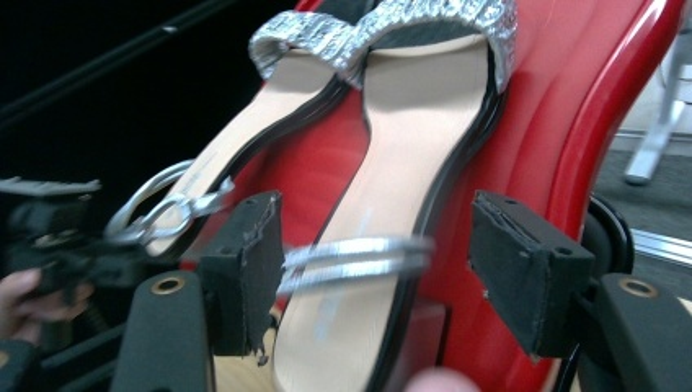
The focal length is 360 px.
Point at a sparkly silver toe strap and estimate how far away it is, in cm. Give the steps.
Pixel: (377, 257)
Endpoints: (351, 240), (357, 277)
Apparent size = √((357 - 351)² + (277 - 240)²) = 37 px
True size ≈ 1.9 cm
Depth = focal length · true size / apparent size = 360 · 1.9 / 37 = 18.5 cm
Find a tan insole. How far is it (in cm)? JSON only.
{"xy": [423, 90], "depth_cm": 20.5}
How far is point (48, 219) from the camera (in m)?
0.313
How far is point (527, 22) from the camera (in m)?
0.189
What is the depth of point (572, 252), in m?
0.071
